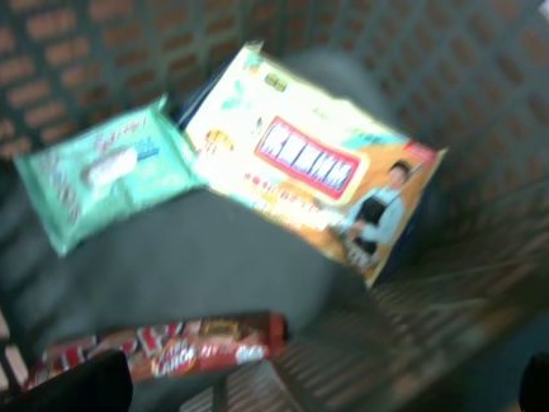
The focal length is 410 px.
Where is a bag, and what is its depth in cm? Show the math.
Pixel: (299, 156)
Opposite edges: (203, 101), (408, 219)
Size in the image = √((408 − 203)² + (219 − 101)²) = 237 px
Physical size ≈ 20.1 cm
Distance from the camera = focal length × physical size ÷ size in the image = 410 × 20.1 ÷ 237 = 34.8 cm
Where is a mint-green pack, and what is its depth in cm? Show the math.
Pixel: (116, 170)
Opposite edges: (36, 208), (183, 139)
Size in the image = √((183 − 36)² + (208 − 139)²) = 162 px
Physical size ≈ 12.2 cm
Distance from the camera = focal length × physical size ÷ size in the image = 410 × 12.2 ÷ 162 = 30.9 cm
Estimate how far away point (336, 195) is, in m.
0.34
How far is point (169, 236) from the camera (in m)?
0.34
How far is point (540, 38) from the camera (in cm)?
25.6
